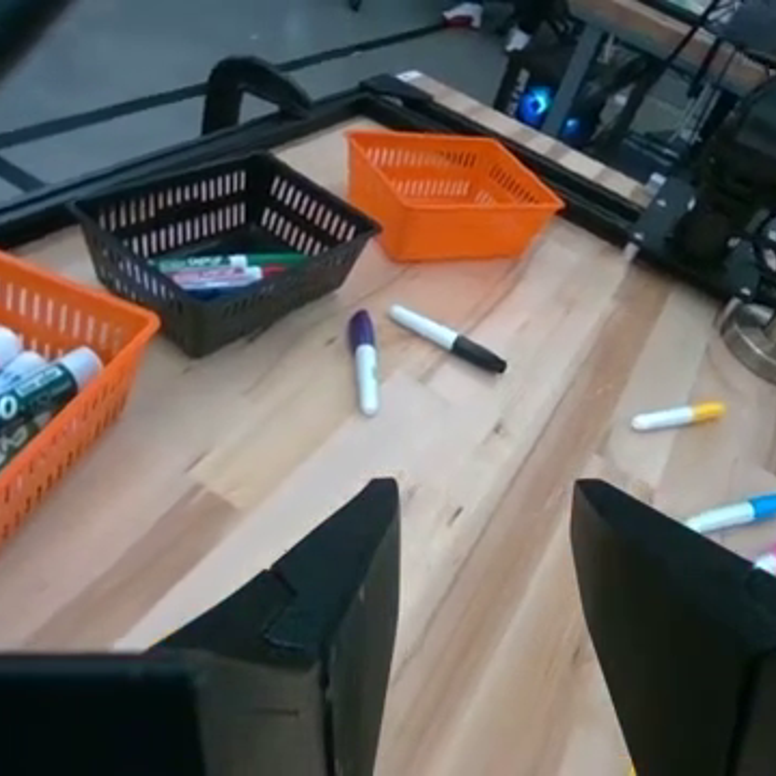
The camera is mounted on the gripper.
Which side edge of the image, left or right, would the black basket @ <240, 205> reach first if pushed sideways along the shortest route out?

Left

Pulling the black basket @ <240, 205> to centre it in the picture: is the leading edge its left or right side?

Right

